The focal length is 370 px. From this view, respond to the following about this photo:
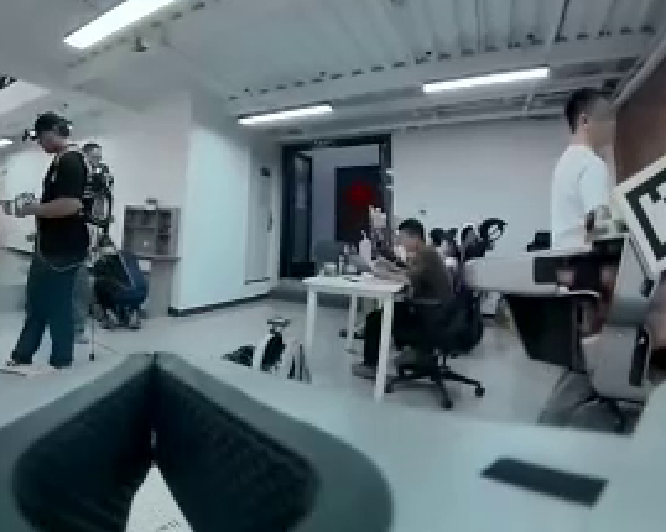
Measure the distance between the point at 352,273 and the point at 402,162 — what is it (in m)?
3.176

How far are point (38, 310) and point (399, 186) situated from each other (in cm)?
518.8

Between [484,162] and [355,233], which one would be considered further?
[355,233]

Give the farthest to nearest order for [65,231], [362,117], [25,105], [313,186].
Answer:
1. [313,186]
2. [362,117]
3. [25,105]
4. [65,231]

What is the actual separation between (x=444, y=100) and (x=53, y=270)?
4.768 metres

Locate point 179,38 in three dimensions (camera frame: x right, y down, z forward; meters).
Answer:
(-1.142, -1.911, 2.569)

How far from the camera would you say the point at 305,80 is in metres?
4.188

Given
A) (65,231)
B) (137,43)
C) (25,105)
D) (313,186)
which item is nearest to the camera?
(65,231)

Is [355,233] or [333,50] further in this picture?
[355,233]

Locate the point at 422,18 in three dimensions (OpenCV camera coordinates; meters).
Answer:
(0.949, -2.044, 3.047)

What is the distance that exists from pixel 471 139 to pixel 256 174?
3.214m

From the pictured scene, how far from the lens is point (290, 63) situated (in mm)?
3704

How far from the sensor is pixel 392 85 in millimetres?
4113

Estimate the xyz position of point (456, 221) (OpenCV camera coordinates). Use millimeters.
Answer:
(1772, -580, 5751)

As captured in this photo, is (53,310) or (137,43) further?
(137,43)

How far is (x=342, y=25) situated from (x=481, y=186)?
335.7 cm

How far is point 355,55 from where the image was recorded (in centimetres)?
366.0

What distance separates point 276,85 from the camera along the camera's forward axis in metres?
4.287

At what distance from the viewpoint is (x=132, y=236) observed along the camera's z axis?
4.335 metres

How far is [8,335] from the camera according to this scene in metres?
2.367

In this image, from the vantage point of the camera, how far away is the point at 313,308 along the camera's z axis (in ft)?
8.882

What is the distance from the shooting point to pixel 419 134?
5.795m

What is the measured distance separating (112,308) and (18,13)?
3027 mm
